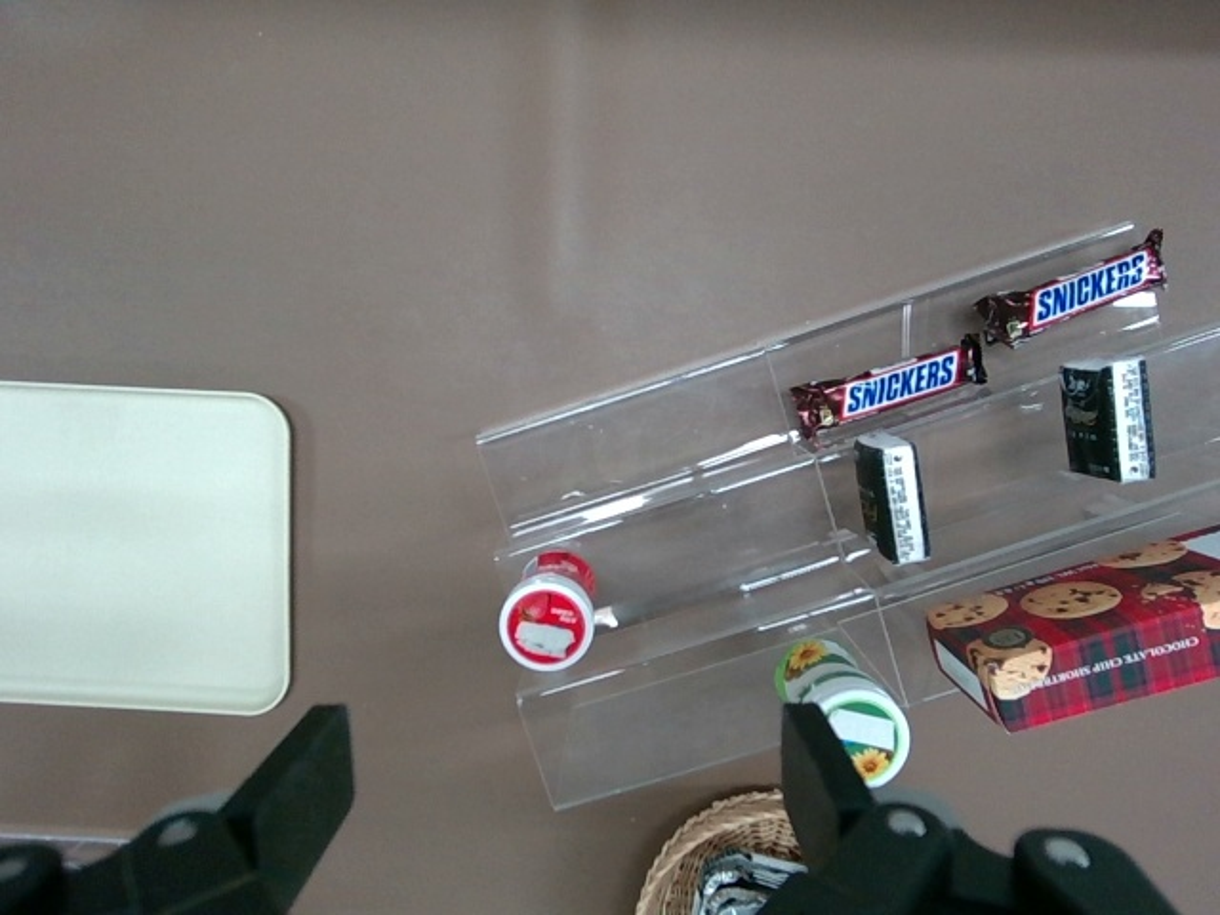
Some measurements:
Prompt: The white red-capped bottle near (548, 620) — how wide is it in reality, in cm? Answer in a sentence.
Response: I'd estimate 5.2 centimetres.

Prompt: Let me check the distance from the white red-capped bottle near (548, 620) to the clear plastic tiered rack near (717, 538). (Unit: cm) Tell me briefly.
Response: Around 19.4 centimetres.

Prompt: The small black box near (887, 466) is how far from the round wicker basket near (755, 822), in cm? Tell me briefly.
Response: Somewhere around 33.2 centimetres.

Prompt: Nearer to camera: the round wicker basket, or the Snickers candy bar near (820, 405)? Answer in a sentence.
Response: The Snickers candy bar is closer.

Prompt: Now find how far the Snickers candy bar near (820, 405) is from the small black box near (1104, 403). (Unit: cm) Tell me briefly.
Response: Approximately 15.9 centimetres.

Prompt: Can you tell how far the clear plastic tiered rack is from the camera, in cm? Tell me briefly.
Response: Roughly 58.7 centimetres from the viewpoint.

